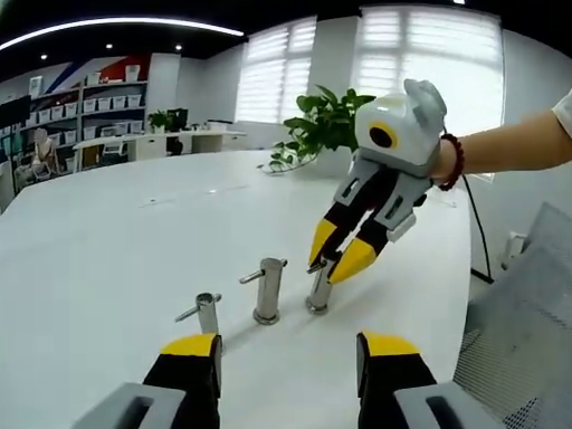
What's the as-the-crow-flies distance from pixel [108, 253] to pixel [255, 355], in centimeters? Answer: Approximately 26.2 cm.
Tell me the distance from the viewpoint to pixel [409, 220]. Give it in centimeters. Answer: 19.0 cm from the camera.
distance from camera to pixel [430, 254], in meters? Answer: Maybe 0.396 m.
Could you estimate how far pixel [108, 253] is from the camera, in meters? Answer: 0.272 m or so.
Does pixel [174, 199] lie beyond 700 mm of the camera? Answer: no
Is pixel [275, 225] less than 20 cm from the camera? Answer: no
